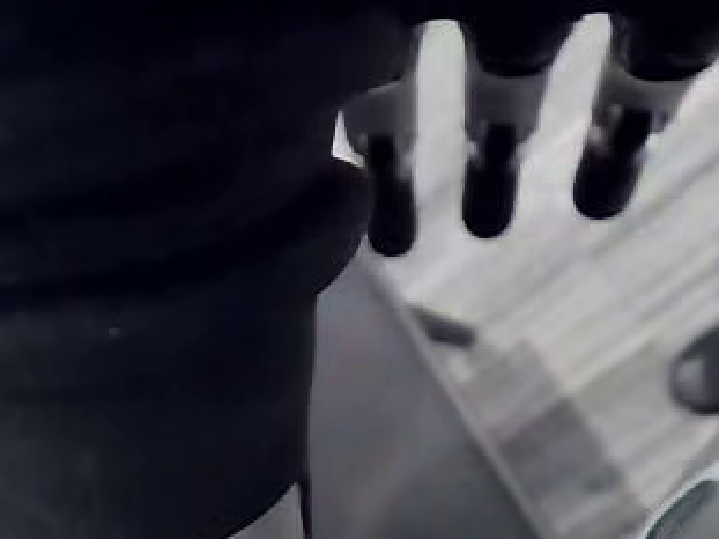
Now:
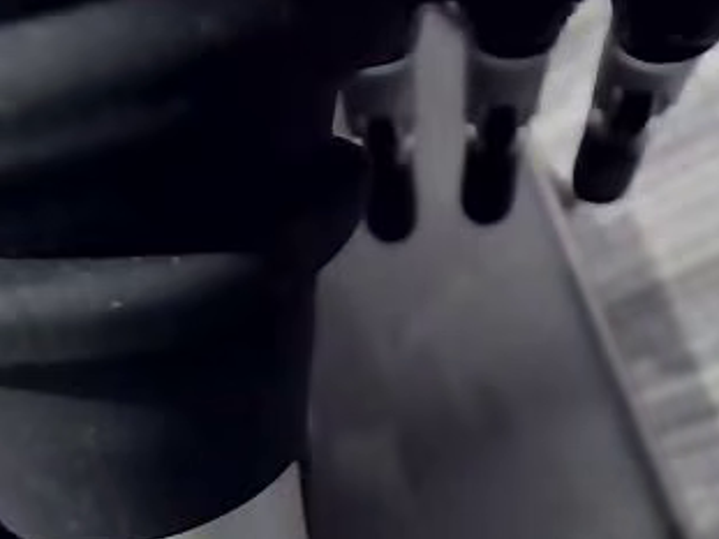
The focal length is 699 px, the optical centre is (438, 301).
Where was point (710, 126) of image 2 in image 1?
[577, 253]
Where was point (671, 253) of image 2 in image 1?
[571, 370]
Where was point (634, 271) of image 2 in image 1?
[541, 392]
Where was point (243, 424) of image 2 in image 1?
on the gripper
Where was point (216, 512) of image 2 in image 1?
on the gripper
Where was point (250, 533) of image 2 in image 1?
on the gripper
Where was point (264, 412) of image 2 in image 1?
on the gripper
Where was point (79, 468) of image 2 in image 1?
on the gripper
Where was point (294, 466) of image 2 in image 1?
on the gripper
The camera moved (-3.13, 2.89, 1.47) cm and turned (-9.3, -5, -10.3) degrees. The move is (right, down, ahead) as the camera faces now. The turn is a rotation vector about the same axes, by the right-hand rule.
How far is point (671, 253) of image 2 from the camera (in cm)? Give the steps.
Same point in image 1: (571, 370)
Lens distortion: small
Corrected for the turn = (571, 370) rotated by (9.3, 5, 10.3) degrees = (630, 286)
Parallax in x = 630 − 671 = -41 px
Pixels from centre = 630 − 438 = 192 px
Depth = (focal length × move right − pixels from centre × move ahead) ÷ parallax = (699 × (-3.13) − 192 × 1.47) ÷ (-41) = (-2187.87 − 282.24) ÷ (-41) = -2470.11 ÷ (-41) = 60.2 cm
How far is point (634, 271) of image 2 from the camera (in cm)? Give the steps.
Same point in image 1: (541, 392)
Lens distortion: small
Corrected for the turn = (541, 392) rotated by (9.3, 5, 10.3) degrees = (595, 302)
Parallax in x = 595 − 634 = -39 px
Pixels from centre = 595 − 438 = 157 px
Depth = (focal length × move right − pixels from centre × move ahead) ÷ parallax = (699 × (-3.13) − 157 × 1.47) ÷ (-39) = (-2187.87 − 230.79) ÷ (-39) = -2418.66 ÷ (-39) = 62.0 cm
